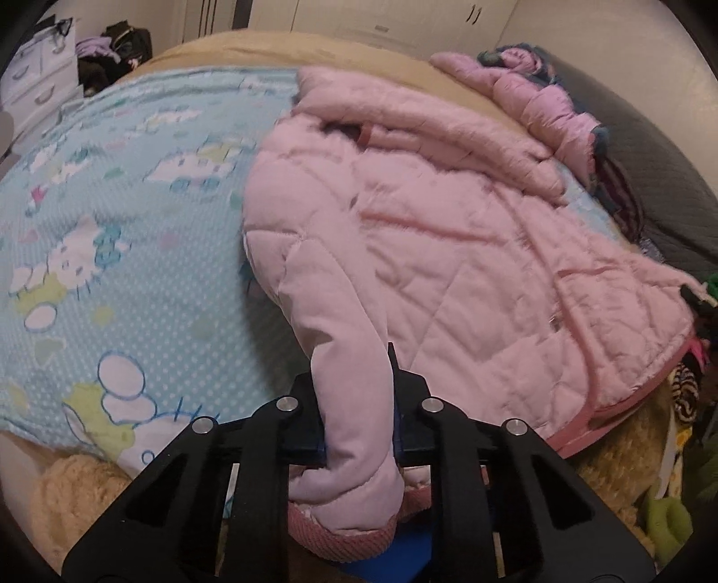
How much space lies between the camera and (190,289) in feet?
0.51

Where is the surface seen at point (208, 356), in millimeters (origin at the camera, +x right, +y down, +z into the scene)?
(-85, 40, 137)

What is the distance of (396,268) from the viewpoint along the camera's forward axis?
170mm

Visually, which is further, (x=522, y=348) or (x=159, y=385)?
(x=522, y=348)

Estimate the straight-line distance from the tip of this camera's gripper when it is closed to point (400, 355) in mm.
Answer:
27

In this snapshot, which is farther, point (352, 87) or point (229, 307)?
point (352, 87)

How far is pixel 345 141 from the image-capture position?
27.2 centimetres

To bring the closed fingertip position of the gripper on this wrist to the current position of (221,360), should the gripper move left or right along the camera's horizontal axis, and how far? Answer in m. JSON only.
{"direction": "left", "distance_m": 0.077}

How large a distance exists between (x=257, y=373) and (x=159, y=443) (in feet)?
0.24

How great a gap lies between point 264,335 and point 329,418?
93mm

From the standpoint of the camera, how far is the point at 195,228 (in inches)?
7.11

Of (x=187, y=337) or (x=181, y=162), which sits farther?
(x=181, y=162)

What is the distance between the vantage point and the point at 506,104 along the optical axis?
0.98m

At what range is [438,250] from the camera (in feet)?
0.62

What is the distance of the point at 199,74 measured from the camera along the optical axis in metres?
0.37

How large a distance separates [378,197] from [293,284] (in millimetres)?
137

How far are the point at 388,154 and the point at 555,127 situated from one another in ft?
3.22

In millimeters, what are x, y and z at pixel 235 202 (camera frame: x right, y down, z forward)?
(-102, -69, 207)

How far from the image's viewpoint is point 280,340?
0.15m

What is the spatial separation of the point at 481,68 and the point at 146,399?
5.894ft

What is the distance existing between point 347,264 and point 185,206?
6.63 inches

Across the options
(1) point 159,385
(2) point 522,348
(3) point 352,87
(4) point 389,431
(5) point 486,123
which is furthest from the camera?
(5) point 486,123

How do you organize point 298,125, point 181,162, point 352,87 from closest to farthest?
point 181,162, point 298,125, point 352,87

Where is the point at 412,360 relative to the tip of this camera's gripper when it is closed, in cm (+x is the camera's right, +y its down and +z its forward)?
(2.9, 0.6, 1.5)

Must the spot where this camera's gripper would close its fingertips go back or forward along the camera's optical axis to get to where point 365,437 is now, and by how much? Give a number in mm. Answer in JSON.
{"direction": "back", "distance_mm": 61}

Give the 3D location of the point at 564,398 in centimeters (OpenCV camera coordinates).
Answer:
(17.0, 9.3, 16.7)

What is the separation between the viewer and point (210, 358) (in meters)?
0.14
